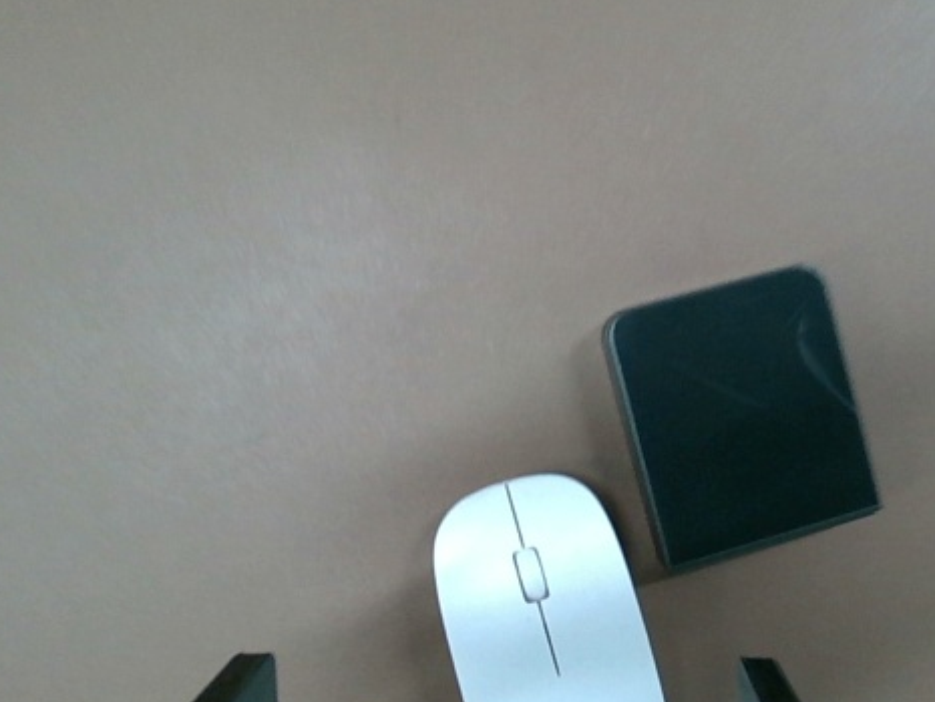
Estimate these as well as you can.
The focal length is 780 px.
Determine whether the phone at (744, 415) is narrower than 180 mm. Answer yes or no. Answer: yes
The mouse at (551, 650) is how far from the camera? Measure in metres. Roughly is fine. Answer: It's 0.22 m away.
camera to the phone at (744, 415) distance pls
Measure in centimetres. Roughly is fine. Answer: I'd say 24 cm.
